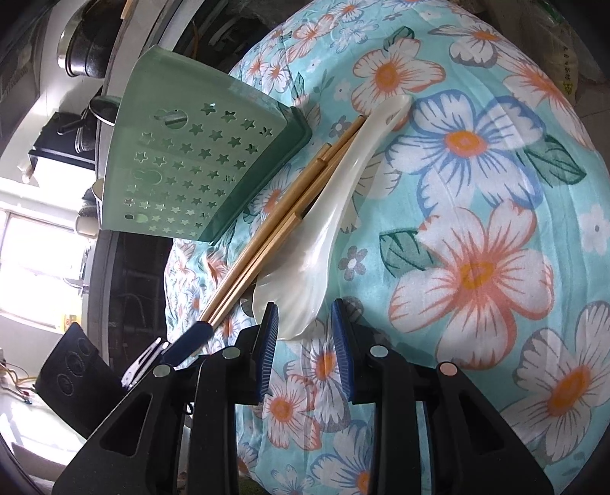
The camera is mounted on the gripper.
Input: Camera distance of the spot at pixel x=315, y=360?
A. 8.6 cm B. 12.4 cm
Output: B
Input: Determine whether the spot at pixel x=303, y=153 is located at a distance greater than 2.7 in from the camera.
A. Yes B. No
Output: A
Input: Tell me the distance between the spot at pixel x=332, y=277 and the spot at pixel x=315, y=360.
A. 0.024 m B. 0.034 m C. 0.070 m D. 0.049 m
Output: D
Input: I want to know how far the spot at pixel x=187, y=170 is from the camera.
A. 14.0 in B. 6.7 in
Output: B
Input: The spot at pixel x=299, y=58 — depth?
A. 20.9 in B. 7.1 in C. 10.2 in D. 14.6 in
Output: B
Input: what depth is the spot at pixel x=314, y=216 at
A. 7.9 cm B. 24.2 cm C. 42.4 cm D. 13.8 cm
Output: D
